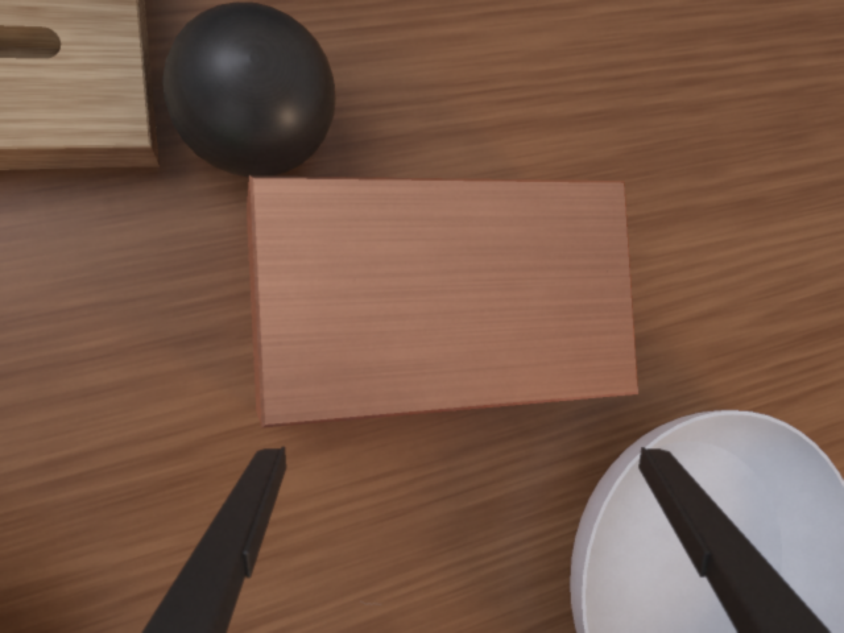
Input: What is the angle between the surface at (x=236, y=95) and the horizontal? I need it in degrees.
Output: 24 deg
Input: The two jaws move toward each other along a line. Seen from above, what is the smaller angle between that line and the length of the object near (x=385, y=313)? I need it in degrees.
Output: 3 deg
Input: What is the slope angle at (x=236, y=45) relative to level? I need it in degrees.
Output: 11 deg
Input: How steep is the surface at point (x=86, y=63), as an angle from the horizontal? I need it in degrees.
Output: 0 deg
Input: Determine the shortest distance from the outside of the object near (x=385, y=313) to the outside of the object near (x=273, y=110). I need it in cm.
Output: 0.5 cm
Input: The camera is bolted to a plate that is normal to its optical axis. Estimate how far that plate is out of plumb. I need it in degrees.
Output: 74 deg
